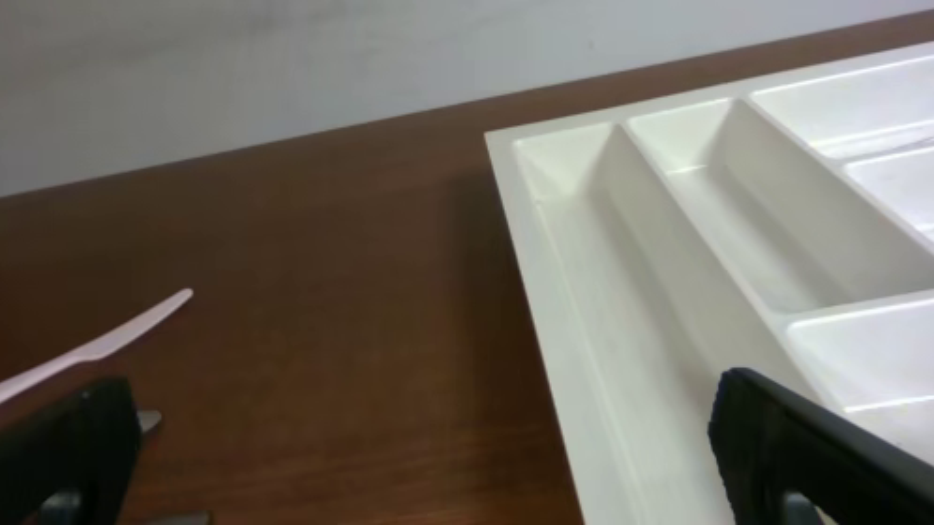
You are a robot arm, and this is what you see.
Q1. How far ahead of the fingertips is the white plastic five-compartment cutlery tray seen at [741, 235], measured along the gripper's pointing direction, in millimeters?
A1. 244 mm

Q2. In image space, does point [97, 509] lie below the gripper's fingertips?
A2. Yes

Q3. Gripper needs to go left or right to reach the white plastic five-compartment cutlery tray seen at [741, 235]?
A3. Right

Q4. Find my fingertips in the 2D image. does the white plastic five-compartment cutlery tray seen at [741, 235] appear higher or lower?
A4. Higher

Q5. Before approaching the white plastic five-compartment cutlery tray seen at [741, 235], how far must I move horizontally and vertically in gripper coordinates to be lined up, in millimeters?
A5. 186 mm to the right, 112 mm down

